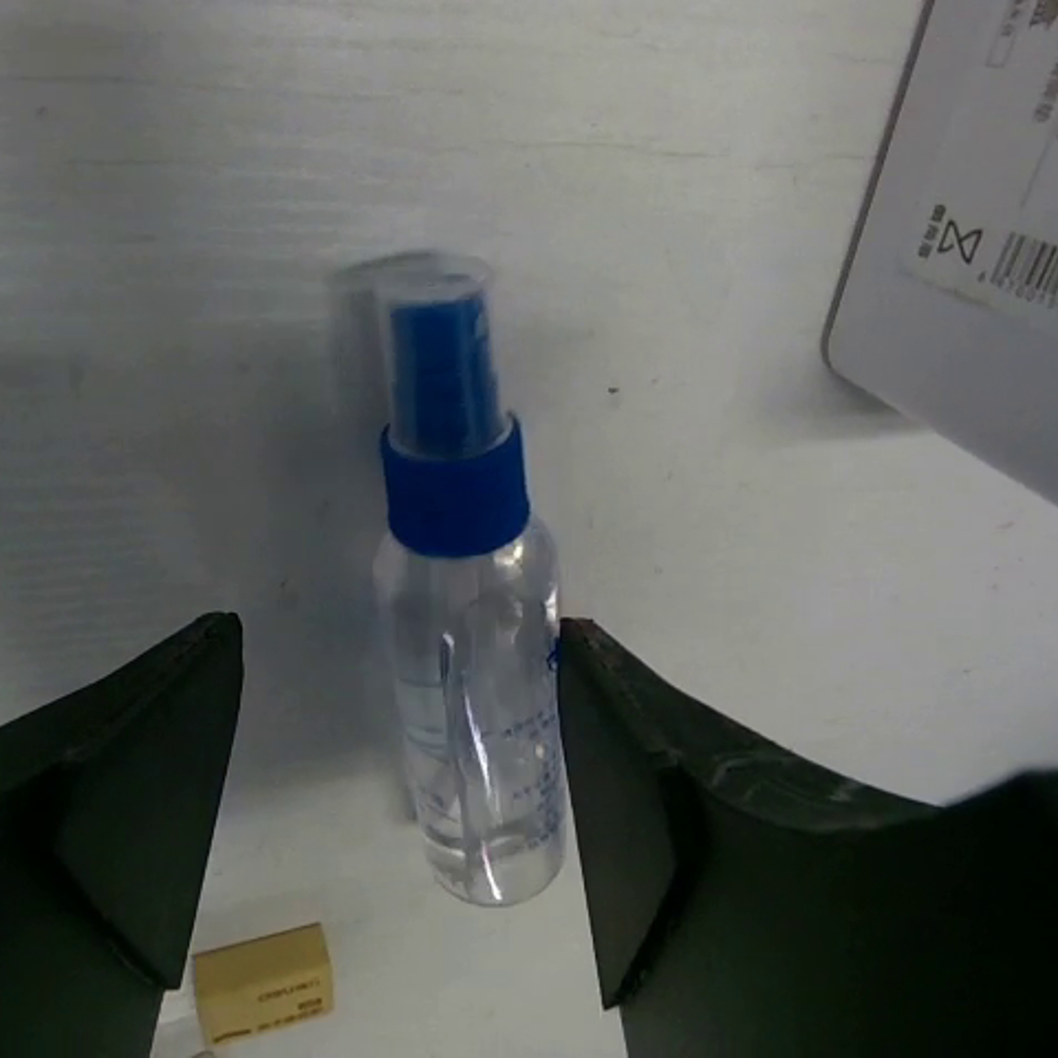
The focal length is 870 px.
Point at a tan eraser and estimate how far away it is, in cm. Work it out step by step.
Location: (263, 975)
Endpoints: (195, 1004), (332, 968)
Apparent size = sqrt((332 - 195)^2 + (1004 - 968)^2) = 142 px
Physical size: about 3.2 cm
Depth = focal length * physical size / apparent size = 870 * 3.2 / 142 = 19.6 cm
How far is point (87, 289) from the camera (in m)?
0.121
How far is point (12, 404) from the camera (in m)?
0.126
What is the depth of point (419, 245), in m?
0.132
